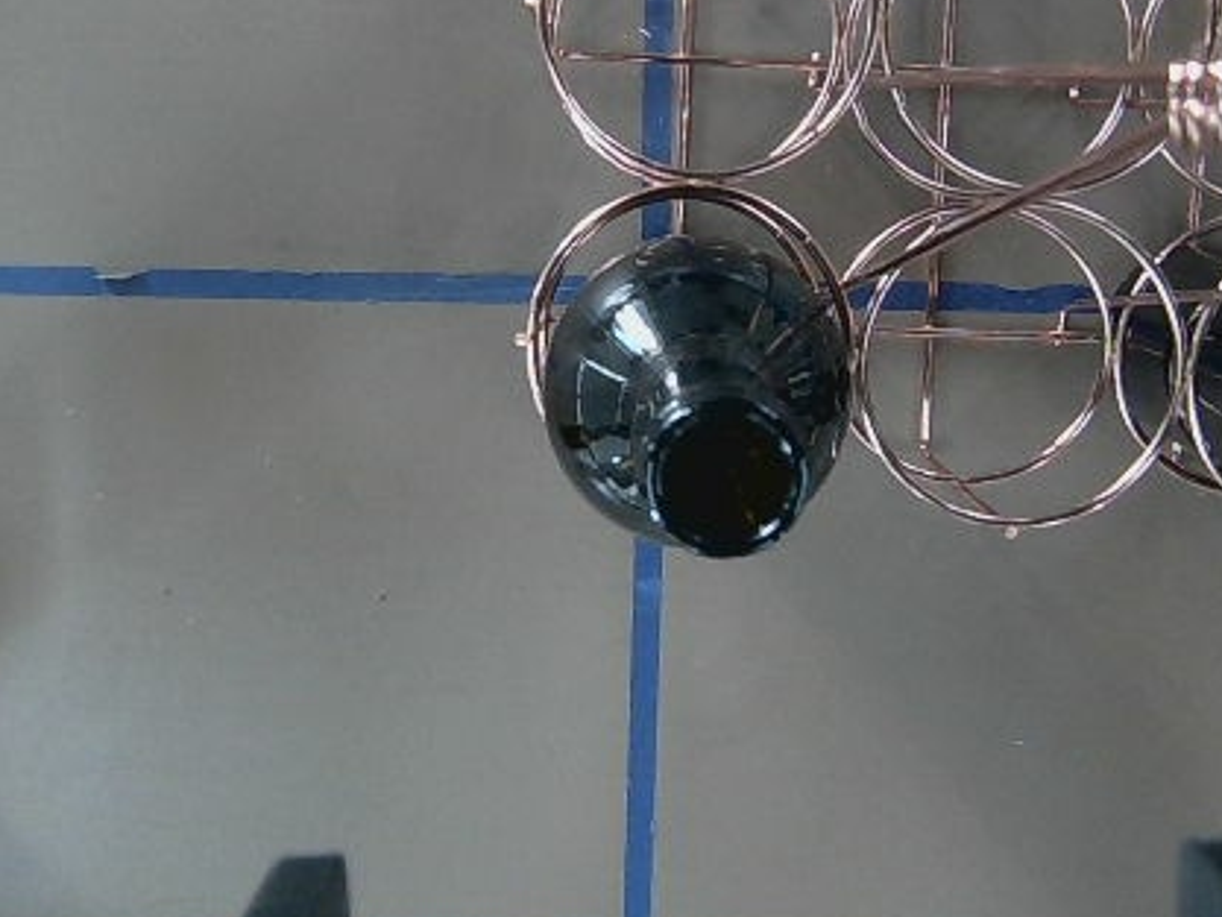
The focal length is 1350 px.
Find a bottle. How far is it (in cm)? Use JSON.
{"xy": [716, 332], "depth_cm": 29.0}
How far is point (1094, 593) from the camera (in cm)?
47.6
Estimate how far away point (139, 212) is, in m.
0.459
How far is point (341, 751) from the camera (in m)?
0.481
